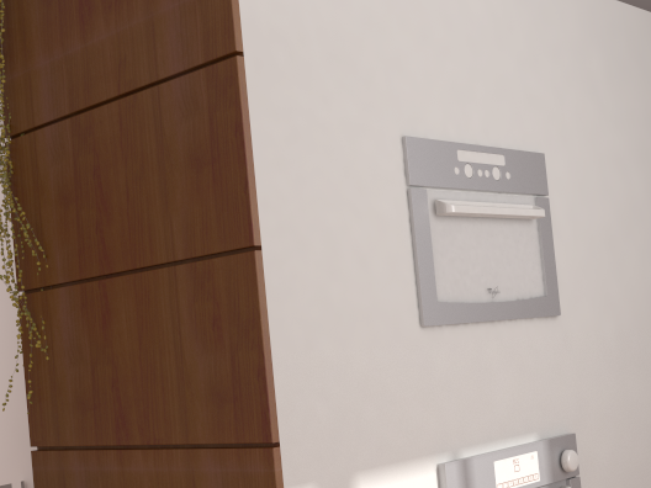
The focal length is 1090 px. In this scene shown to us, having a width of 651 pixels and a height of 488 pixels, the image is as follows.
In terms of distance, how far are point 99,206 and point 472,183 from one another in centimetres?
93

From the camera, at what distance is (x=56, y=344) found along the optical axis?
2.71 m

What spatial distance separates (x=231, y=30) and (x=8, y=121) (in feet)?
2.84

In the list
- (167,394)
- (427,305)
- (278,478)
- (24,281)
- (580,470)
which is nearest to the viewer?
(278,478)

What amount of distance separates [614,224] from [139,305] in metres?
1.56

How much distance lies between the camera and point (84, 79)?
2.62 m

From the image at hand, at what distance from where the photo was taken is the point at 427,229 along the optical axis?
2621mm

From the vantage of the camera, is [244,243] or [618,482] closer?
[244,243]

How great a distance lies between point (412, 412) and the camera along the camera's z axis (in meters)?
2.51

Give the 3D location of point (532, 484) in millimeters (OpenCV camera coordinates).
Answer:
(533, 622, 2782)

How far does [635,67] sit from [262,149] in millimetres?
1750

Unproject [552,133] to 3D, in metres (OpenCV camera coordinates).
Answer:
(0.65, -0.31, 3.12)

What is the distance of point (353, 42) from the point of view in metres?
2.53

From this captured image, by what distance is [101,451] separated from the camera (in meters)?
2.58

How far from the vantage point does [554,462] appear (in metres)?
2.87

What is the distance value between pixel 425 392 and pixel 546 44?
1.17m

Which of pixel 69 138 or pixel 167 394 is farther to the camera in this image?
pixel 69 138

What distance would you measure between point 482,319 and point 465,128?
492mm

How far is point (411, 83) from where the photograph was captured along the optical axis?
2671 mm

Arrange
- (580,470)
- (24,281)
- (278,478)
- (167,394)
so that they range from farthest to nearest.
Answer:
(580,470) > (24,281) > (167,394) > (278,478)

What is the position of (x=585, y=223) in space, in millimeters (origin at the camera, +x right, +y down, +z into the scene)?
(759, -59, 3191)

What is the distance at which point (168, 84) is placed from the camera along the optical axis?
2.41 metres

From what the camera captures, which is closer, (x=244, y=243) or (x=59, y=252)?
(x=244, y=243)
